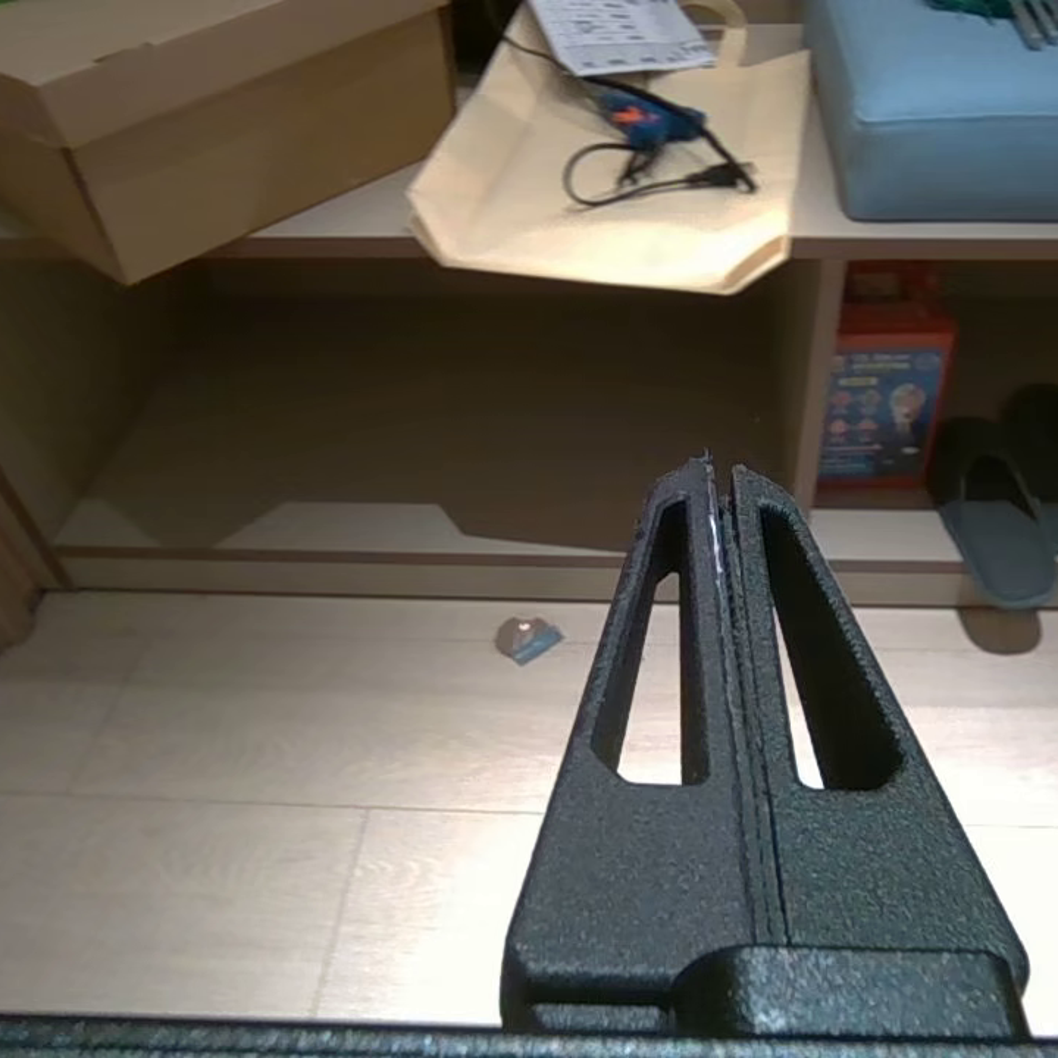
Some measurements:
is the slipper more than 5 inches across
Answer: no
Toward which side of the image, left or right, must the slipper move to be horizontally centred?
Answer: left
